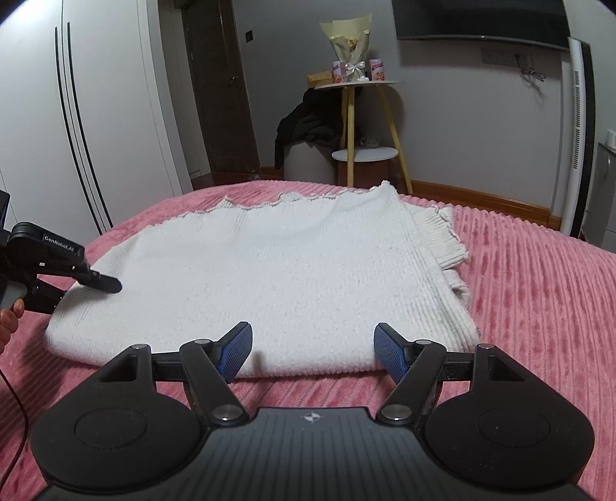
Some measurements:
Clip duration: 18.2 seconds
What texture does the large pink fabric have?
Raised parallel ribs
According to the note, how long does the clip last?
18.2 seconds
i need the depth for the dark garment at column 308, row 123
1.56 m
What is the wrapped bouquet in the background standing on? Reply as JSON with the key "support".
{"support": "small side table"}
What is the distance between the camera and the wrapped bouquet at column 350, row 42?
1.16 m
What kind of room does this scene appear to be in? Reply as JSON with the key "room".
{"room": "bedroom"}
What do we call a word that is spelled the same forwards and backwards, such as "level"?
It is called a palindrome.
